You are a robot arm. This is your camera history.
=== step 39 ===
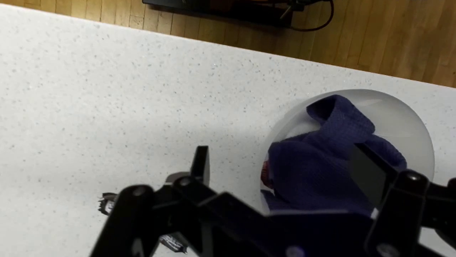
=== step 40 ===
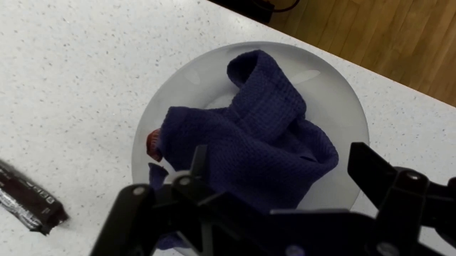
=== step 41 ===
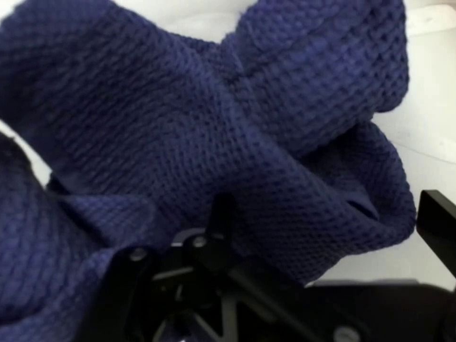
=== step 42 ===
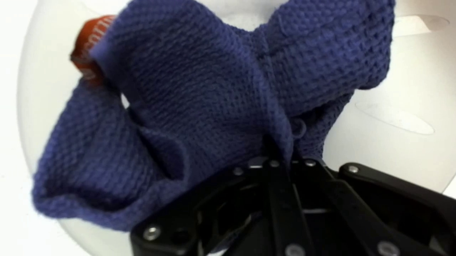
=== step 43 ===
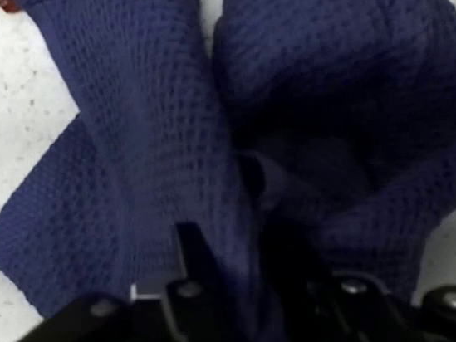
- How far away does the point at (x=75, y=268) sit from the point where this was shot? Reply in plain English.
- Looking through the camera, the point at (x=75, y=268) is about 20.0 cm away.
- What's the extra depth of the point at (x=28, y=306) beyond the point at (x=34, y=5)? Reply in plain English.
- How much farther the point at (x=28, y=306) is than the point at (x=34, y=5) from the camera: 5.2 cm.
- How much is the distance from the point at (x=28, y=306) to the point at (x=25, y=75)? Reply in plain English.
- Going straight from the point at (x=28, y=306) to the point at (x=25, y=75) covers 10.4 cm.
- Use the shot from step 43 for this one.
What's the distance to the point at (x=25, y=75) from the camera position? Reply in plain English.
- Looking through the camera, the point at (x=25, y=75) is about 23.2 cm away.
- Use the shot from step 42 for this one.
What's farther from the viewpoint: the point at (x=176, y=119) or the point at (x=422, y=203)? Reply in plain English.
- Of the point at (x=176, y=119) and the point at (x=422, y=203), the one with the larger depth is the point at (x=176, y=119).
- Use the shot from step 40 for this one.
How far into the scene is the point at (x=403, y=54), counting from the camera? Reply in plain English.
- The scene depth at the point at (x=403, y=54) is 132.6 cm.
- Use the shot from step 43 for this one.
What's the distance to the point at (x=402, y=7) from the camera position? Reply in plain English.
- Seen from the camera, the point at (x=402, y=7) lies at a depth of 19.2 cm.
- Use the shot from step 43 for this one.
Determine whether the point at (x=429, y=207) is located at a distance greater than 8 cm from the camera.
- yes
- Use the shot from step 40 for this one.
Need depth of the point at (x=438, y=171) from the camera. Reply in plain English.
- The image puts the point at (x=438, y=171) at a depth of 35.4 cm.
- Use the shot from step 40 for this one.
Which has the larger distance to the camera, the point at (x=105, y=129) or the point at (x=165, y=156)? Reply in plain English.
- Between the point at (x=105, y=129) and the point at (x=165, y=156), the one lying at greater depth is the point at (x=105, y=129).
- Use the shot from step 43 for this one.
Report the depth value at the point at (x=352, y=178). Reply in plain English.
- The camera is separated from the point at (x=352, y=178) by 20.6 cm.
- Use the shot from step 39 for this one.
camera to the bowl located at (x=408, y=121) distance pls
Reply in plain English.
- From the look of it, the bowl located at (x=408, y=121) is 31.6 cm from the camera.
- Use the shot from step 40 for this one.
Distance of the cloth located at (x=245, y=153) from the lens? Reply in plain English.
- The cloth located at (x=245, y=153) sits 24.4 cm from the camera.
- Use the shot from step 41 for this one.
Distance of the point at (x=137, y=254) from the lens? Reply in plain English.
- The point at (x=137, y=254) is at a depth of 11.0 cm.
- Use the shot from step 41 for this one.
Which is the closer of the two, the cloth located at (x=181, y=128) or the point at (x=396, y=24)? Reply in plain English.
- Out of the cloth located at (x=181, y=128) and the point at (x=396, y=24), closest to the camera is the point at (x=396, y=24).
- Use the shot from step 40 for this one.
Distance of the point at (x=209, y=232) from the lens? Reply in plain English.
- The distance from the camera to the point at (x=209, y=232) is 9.8 cm.
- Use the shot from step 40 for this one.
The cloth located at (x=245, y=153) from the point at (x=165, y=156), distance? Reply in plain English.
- The direct distance between the cloth located at (x=245, y=153) and the point at (x=165, y=156) works out to 7.3 cm.
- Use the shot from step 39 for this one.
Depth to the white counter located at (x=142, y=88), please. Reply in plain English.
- The camera sees the white counter located at (x=142, y=88) at a depth of 32.9 cm.
